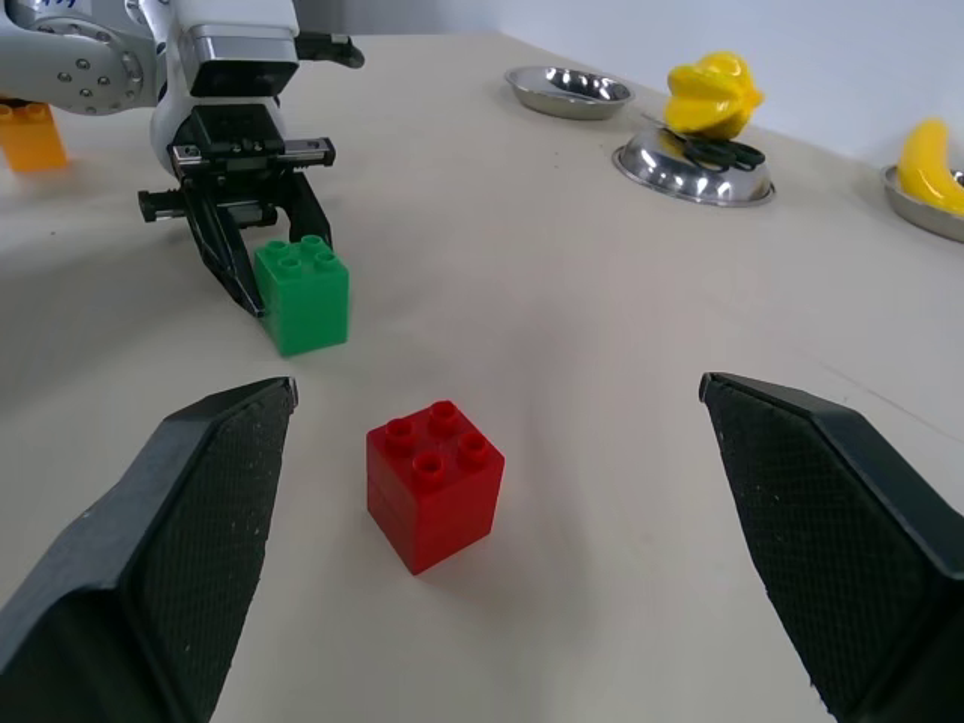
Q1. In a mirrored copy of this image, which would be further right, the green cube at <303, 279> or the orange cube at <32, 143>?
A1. The orange cube

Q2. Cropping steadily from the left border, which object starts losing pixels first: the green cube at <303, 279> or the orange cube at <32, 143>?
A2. The orange cube

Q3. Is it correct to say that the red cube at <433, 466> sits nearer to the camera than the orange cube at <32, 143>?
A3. Yes

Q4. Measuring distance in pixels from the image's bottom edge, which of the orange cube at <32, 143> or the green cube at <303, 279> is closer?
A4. The green cube

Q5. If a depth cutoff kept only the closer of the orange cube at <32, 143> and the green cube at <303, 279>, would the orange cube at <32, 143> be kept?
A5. No

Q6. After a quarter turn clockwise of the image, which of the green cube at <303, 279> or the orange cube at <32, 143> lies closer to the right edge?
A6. The orange cube

